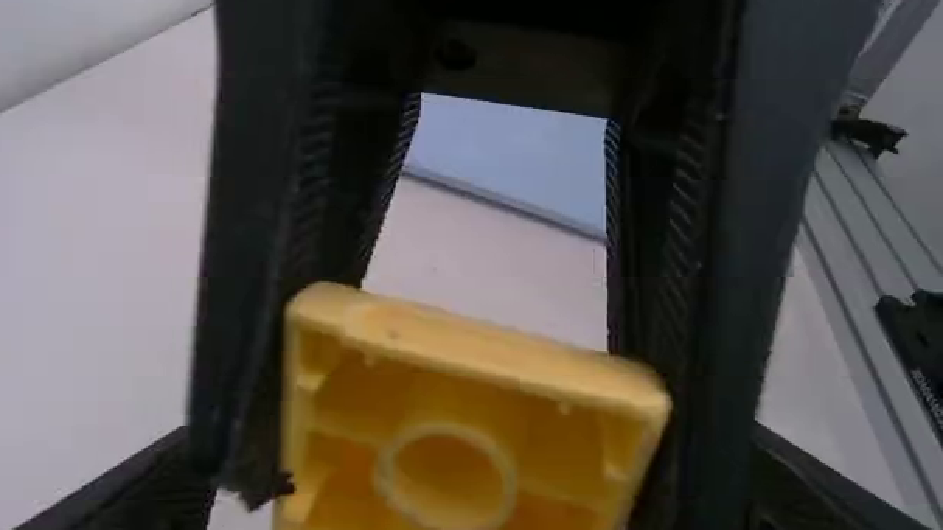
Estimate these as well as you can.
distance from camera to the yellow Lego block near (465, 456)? 5.4 cm
